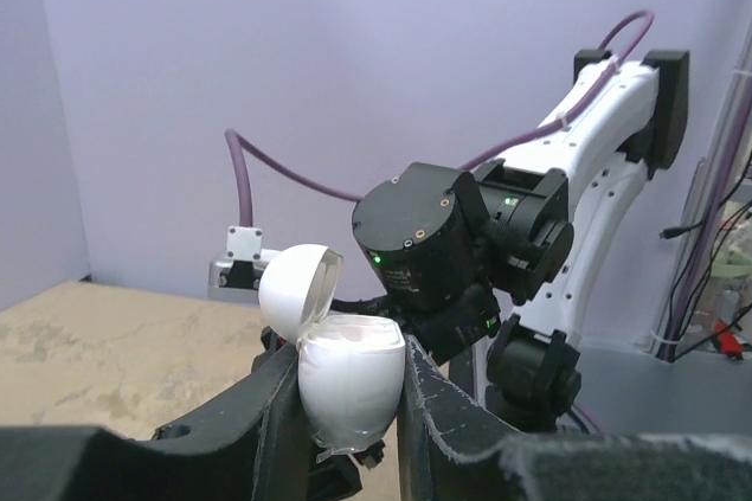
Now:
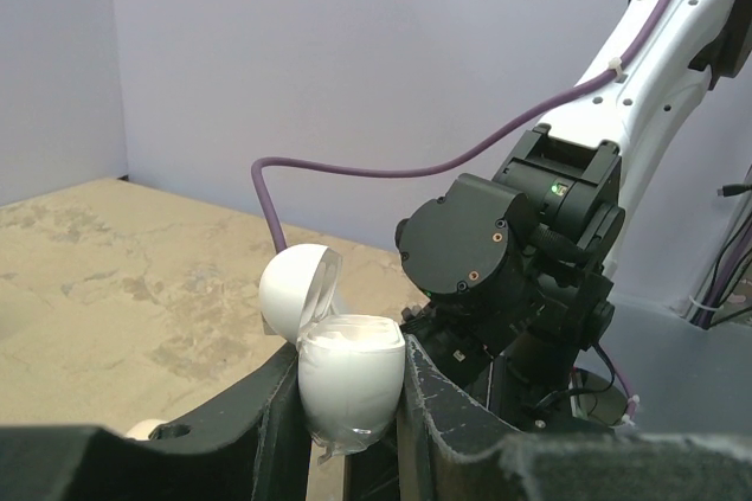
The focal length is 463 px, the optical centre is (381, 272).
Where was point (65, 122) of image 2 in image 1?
[22, 234]
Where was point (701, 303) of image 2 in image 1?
[663, 338]
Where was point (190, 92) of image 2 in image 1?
[148, 190]
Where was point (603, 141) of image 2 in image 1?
moved
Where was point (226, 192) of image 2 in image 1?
[193, 281]
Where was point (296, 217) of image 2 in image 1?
hidden
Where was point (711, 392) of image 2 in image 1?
[685, 430]
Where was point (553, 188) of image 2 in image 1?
moved
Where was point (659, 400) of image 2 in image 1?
hidden
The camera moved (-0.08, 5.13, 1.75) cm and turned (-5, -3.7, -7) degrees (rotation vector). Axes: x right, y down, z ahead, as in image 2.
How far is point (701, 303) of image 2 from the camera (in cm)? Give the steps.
Match in image 1: (663, 338)
Lens distortion: small
Without the rotation = (663, 338) rotated by (5, 3.7, 7) degrees = (694, 336)
Shift in y = 336 − 303 = 33 px
Pixels from centre = 336 − 272 = 64 px
Depth = (focal length × move down − pixels from centre × move ahead) ÷ shift = (463 × 5.13 − 64 × 1.75) ÷ 33 = (2375.19 − 112) ÷ 33 = 2263.19 ÷ 33 = 68.6 cm
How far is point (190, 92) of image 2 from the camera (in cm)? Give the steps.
Match in image 1: (148, 190)
Lens distortion: small
Without the rotation = (148, 190) rotated by (5, 3.7, 7) degrees = (194, 125)
Shift in y = 125 − 92 = 33 px
Pixels from centre = 125 − 272 = -147 px
Depth = (focal length × move down − pixels from centre × move ahead) ÷ shift = (463 × 5.13 − (-147) × 1.75) ÷ 33 = (2375.19 − (-257.25)) ÷ 33 = 2632.44 ÷ 33 = 79.8 cm
